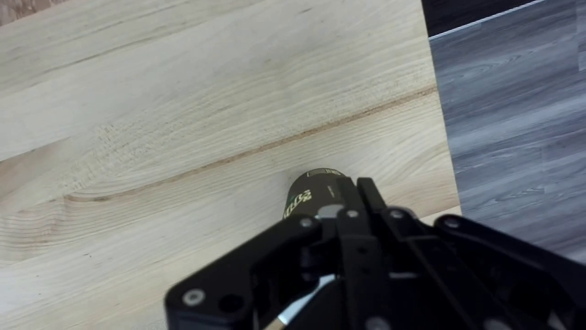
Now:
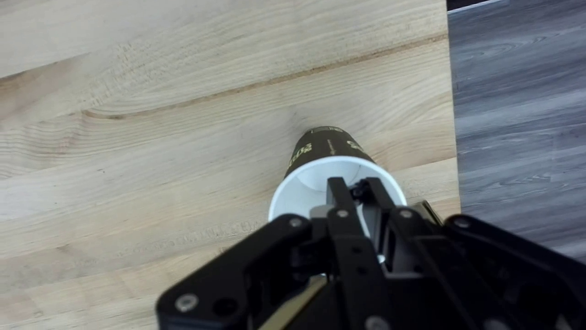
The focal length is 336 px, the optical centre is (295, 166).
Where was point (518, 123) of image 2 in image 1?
[506, 138]
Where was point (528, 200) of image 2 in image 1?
[525, 213]
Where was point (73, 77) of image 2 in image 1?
[53, 163]
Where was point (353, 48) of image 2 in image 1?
[343, 109]
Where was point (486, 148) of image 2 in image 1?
[477, 166]
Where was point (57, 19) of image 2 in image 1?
[34, 107]
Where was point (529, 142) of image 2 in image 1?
[518, 156]
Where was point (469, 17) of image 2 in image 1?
[445, 43]
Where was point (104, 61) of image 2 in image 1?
[85, 144]
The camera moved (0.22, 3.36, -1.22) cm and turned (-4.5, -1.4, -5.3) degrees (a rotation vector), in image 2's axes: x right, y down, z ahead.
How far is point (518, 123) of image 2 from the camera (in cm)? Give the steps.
Same point in image 1: (506, 138)
Lens distortion: small
Corrected for the turn = (506, 138) rotated by (4.5, 1.4, 5.3) degrees = (522, 131)
Parallax in y = 131 - 123 = 8 px, too small to triangulate
Estimated depth ≈ 120.5 cm
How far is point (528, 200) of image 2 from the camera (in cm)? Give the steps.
Same point in image 1: (525, 213)
Lens distortion: small
Corrected for the turn = (525, 213) rotated by (4.5, 1.4, 5.3) degrees = (531, 208)
Parallax in y = 208 - 200 = 8 px, too small to triangulate
Estimated depth ≈ 133.4 cm
